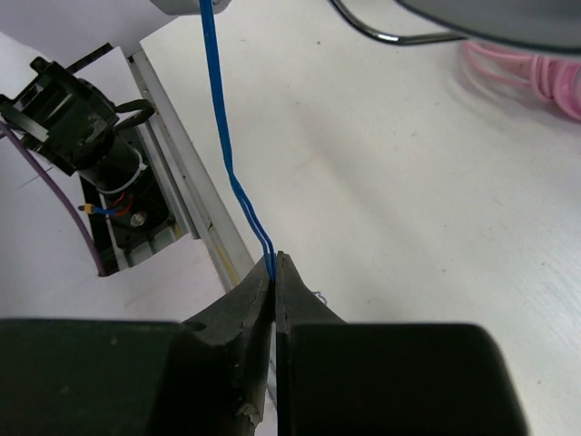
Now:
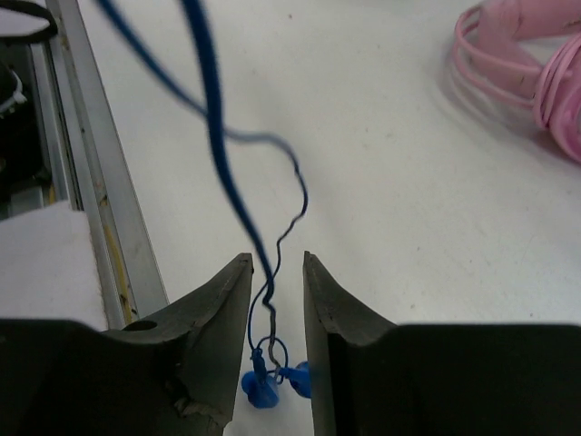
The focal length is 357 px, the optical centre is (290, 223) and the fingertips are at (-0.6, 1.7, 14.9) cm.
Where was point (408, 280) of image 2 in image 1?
[438, 251]
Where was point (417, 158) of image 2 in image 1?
[439, 149]
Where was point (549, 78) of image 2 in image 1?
[539, 63]
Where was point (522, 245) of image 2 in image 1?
[535, 208]
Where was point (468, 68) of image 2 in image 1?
[476, 60]
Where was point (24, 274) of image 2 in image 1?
[176, 288]
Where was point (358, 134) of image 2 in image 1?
[387, 138]
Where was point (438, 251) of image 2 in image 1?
[462, 224]
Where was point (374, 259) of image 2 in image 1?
[411, 239]
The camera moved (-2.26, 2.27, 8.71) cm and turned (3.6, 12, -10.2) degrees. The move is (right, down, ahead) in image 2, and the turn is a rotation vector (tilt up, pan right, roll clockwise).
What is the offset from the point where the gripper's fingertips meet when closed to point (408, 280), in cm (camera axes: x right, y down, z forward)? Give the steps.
Same point in image 1: (438, 251)
Lens distortion: small
With the camera's turn undone = (438, 251) rotated by (-3.6, -12, 10.2) degrees = (349, 289)
Shift in x = 349 - 408 = -59 px
Pixels from centre = 349 - 290 = 59 px
Depth = (focal length * move right - pixels from centre * move ahead) / shift = (357 * (-2.26) - 59 * 8.71) / (-59) = (-806.82 - 513.89) / (-59) = -1320.71 / (-59) = 22.4 cm
Right of the camera = (x - centre x) * depth / focal length = (408 - 290) * 22.4 / 357 = 7.4 cm
Down from the camera = (y - centre y) * depth / focal length = (280 - 223) * 22.4 / 357 = 3.6 cm
From the fingertips = (right, down, depth) - fingertips = (7.4, 3.6, 22.4) - (-0.6, 1.7, 14.9) = (8.0, 1.9, 7.5) cm
Between the fingers? no
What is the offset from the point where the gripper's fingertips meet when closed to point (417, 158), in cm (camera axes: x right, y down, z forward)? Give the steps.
Same point in image 1: (439, 149)
Lens distortion: small
With the camera's turn undone = (439, 149) rotated by (-3.6, -12, 10.2) degrees = (364, 195)
Shift in x = 364 - 417 = -53 px
Pixels from centre = 364 - 290 = 74 px
Depth = (focal length * move right - pixels from centre * move ahead) / shift = (357 * (-2.26) - 74 * 8.71) / (-53) = (-806.82 - 644.54) / (-53) = -1451.36 / (-53) = 27.4 cm
Right of the camera = (x - centre x) * depth / focal length = (417 - 290) * 27.4 / 357 = 9.7 cm
Down from the camera = (y - centre y) * depth / focal length = (158 - 223) * 27.4 / 357 = -5.0 cm
From the fingertips = (right, down, depth) - fingertips = (9.7, -5.0, 27.4) - (-0.6, 1.7, 14.9) = (10.3, -6.7, 12.5) cm
Between the fingers? no
